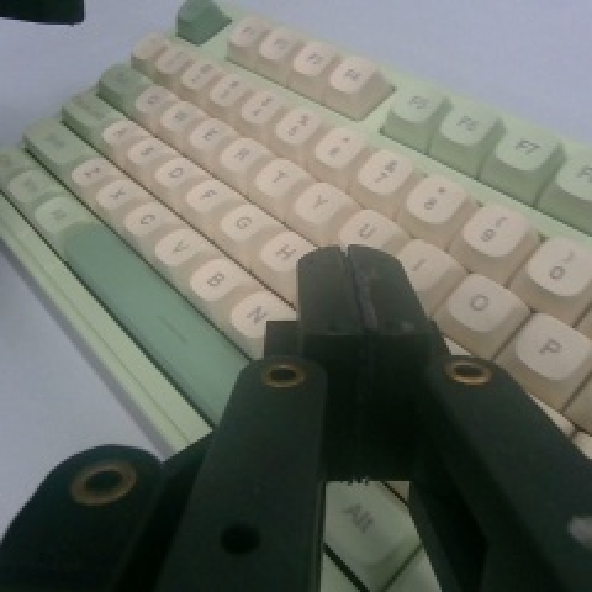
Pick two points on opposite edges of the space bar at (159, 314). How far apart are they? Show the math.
Physical span ≈ 1.7 cm
Endpoints: (134, 338), (179, 296)
Span in the image = √((179 − 134)² + (338 − 296)²) = 62 px
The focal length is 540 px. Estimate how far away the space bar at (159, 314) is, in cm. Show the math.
Distance from the camera = focal length × physical span / span in the image = 540 × 1.7 / 62 = 14.8 cm
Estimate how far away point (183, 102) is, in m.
0.203
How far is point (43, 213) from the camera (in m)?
0.186
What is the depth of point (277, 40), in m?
0.204
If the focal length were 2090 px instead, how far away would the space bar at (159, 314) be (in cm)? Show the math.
Distance from the camera = focal length × physical span / span in the image = 2090 × 1.7 / 62 = 57.3 cm
